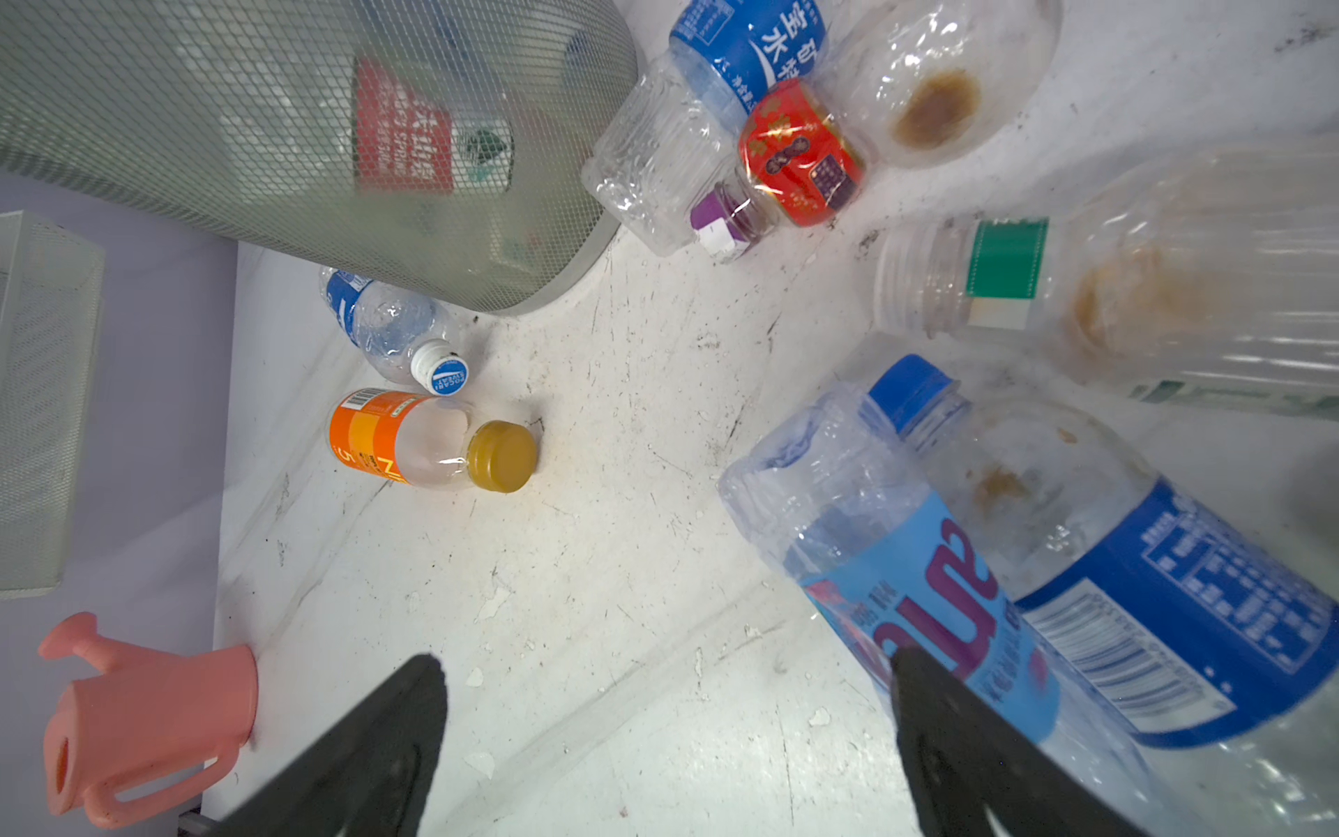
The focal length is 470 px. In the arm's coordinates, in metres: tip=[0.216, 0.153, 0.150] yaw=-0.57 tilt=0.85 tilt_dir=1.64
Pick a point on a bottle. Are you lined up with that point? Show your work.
Bottle: at (1201, 637)
Where the gripper would land if lowered straight down: (834, 576)
Offset right in the image ≈ 0.096 m
Offset up in the image ≈ 0.002 m
Image right, in the arm's axes = (cos(yaw), sin(yaw)) = (cos(-0.57), sin(-0.57)) = (0.842, -0.540)
Image up, in the arm's axes = (-sin(yaw), cos(yaw)) = (0.540, 0.842)
Move = offset right · image right + offset up · image up = 0.096 · (0.842, -0.540) + 0.002 · (0.540, 0.842) = (0.082, -0.050) m
Target = tip + move = (0.216, 0.153) + (0.082, -0.050) = (0.298, 0.103) m
Distance to move = √(0.082² + (-0.050)²) = 0.096 m
Lined up (within 0.02 m)? 0.096 ≥ 0.02, so no
